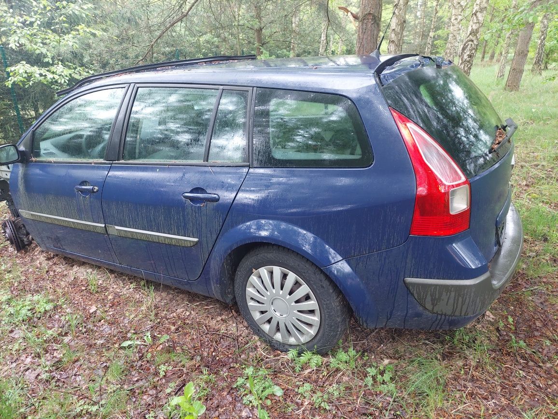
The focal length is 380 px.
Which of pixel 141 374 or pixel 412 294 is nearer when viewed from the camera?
pixel 412 294

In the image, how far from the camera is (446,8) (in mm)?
23953

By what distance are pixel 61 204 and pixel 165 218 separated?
122 cm

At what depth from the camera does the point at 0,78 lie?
8.01 m

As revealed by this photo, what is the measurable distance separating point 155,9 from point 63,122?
19.7ft

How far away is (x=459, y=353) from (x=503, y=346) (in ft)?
0.96

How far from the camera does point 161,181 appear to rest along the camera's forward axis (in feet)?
8.17

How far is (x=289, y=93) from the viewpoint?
2113 mm

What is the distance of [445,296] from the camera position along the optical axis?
6.05 ft

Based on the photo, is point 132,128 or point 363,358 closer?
point 363,358

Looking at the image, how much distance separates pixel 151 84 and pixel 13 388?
6.96ft

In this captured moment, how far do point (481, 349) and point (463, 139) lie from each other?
49.4 inches

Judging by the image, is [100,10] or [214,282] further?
[100,10]

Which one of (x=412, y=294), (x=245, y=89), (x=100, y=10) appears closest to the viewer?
(x=412, y=294)

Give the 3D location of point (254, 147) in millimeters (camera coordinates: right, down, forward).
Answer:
(-143, -364, 2195)

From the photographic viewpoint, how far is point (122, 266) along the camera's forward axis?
3.02m

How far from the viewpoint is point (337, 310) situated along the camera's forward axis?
2.10m

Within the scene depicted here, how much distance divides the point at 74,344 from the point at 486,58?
50.7m

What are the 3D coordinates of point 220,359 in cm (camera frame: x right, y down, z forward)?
(-37, 95, 237)

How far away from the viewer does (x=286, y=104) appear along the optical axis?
2.12m

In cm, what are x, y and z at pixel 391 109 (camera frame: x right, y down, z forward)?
(55, -49, 185)

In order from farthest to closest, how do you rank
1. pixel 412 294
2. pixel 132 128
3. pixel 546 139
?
pixel 546 139 > pixel 132 128 > pixel 412 294

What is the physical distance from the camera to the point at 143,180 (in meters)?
2.58
